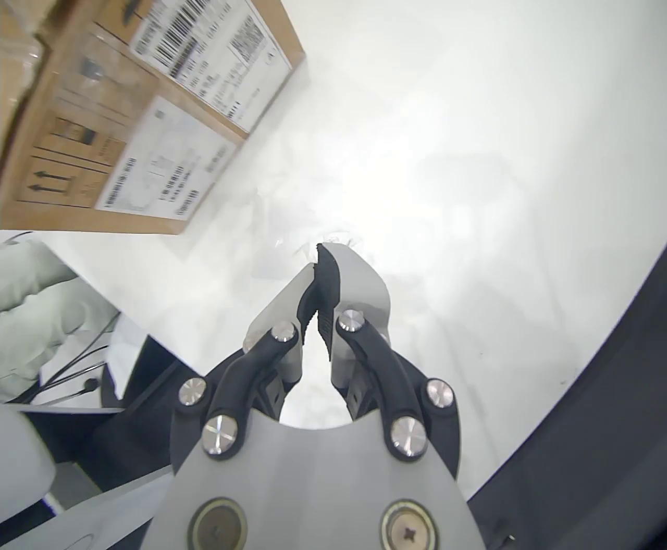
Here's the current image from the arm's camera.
camera range to the spot at (67, 355): 63.8 centimetres.
Euclidean the spot at (518, 37)–the spot at (478, 340): 26.2 centimetres.
estimated depth of the spot at (295, 441): 5.7 centimetres.
